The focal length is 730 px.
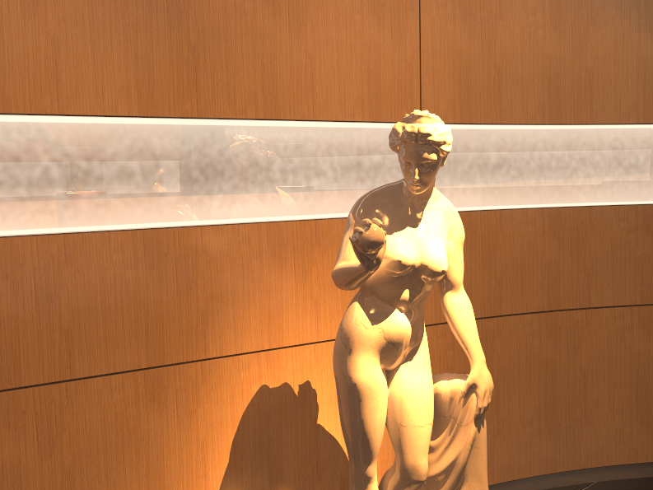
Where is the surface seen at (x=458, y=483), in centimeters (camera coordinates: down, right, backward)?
(84, 46, -258)

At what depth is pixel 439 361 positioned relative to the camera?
3.40 m

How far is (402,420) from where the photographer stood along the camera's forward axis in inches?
99.9

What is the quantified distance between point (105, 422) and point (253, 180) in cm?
105

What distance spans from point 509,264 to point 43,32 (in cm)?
229

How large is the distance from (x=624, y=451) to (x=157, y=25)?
10.1 ft

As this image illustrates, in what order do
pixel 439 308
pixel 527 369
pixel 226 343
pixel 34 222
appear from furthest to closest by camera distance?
1. pixel 527 369
2. pixel 439 308
3. pixel 226 343
4. pixel 34 222

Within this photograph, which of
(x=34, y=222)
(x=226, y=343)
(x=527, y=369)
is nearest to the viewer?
(x=34, y=222)

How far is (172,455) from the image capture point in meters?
2.76

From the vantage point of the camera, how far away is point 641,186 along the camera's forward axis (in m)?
3.71

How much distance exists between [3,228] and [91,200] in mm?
302

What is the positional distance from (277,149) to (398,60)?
0.71 meters

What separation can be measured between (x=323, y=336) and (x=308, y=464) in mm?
538

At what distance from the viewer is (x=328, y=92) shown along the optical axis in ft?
9.84

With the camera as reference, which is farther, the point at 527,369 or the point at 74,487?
the point at 527,369

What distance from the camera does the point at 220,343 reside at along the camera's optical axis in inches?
111

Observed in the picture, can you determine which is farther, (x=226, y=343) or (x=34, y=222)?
(x=226, y=343)

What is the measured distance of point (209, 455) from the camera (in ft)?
9.32

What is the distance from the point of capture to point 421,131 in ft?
7.62

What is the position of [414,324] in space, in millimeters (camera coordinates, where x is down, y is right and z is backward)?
(274, 305, -2543)

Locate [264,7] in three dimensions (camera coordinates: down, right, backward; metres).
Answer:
(-0.93, -0.24, -2.82)

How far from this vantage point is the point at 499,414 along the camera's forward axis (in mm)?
3588

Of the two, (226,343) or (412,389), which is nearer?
(412,389)
